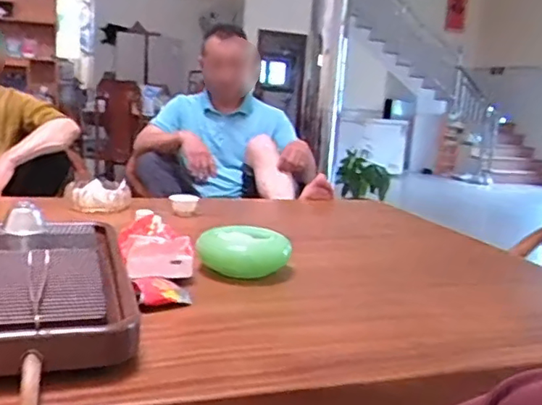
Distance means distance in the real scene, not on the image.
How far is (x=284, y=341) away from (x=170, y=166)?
1.236 metres

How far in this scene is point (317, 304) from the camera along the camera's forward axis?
0.733 metres

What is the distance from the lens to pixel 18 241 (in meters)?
0.761

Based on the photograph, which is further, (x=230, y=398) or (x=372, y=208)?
(x=372, y=208)

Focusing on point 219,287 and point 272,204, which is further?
point 272,204

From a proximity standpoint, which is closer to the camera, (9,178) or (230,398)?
(230,398)

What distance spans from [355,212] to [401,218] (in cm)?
10.5

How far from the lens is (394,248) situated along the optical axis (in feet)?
3.446

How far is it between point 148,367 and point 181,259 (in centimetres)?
23.7

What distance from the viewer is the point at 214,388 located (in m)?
0.512

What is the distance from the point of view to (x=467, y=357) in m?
0.612

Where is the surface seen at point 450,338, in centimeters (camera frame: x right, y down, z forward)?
(20.8, 15.8, 65.7)

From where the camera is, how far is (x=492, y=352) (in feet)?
2.052

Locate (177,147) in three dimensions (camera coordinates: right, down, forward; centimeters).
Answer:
(-29.1, -17.0, 175.8)

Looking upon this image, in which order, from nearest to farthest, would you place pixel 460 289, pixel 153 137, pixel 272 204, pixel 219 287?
pixel 219 287, pixel 460 289, pixel 272 204, pixel 153 137

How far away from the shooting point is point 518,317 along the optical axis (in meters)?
0.722

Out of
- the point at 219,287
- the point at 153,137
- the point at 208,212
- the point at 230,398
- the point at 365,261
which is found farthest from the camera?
the point at 153,137

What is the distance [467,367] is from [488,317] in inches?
5.73

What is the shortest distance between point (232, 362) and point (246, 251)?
280 millimetres

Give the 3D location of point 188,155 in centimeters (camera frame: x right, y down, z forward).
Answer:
(-25.8, -14.5, 176.0)

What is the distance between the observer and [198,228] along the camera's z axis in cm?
117.6

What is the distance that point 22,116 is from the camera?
63.91 inches

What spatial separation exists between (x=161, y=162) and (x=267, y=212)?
0.616m
